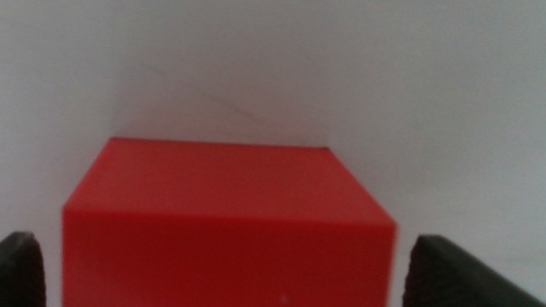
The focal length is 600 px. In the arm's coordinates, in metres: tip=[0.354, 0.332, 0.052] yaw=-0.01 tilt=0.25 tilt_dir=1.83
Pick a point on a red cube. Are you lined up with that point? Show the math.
Red cube: at (227, 244)
Going straight down, the gripper lands at: (223, 278)
Offset right in the image ≈ 0.001 m
Offset up in the image ≈ 0.013 m
Image right, in the arm's axes = (cos(yaw), sin(yaw)) = (cos(-0.01), sin(-0.01)) = (1.000, -0.010)
Image up, in the arm's axes = (-sin(yaw), cos(yaw)) = (0.010, 1.000)
Move = offset right × image right + offset up × image up = 0.001 × (1.000, -0.010) + 0.013 × (0.010, 1.000) = (0.001, 0.013) m
Goal = tip + move = (0.354, 0.332) + (0.001, 0.013) = (0.355, 0.345) m
Length of the move = √(0.001² + 0.013²) = 0.013 m
Lined up (within 0.02 m)? 0.013 < 0.02, so yes
